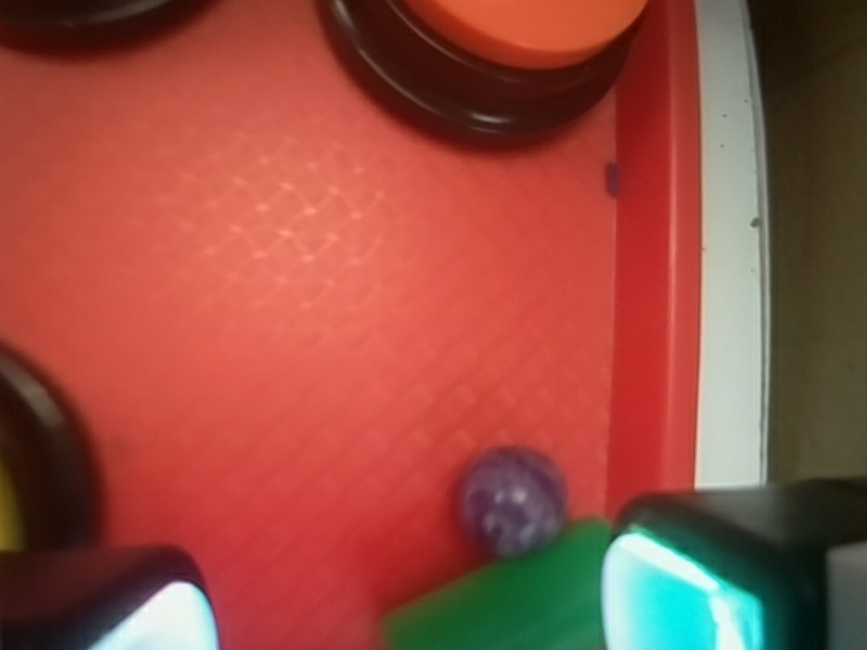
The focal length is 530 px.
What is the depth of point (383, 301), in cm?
14.1
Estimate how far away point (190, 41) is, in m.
0.127
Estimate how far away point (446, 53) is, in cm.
12.3
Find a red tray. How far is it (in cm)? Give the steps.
Location: (291, 300)
Edge pixels: (53, 378), (695, 378)
Apparent size = 695 - 53 = 642 px
True size ≈ 16.4 cm
Depth = focal length * true size / apparent size = 530 * 16.4 / 642 = 13.5 cm
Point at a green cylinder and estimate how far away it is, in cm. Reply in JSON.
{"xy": [510, 628], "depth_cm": 11.3}
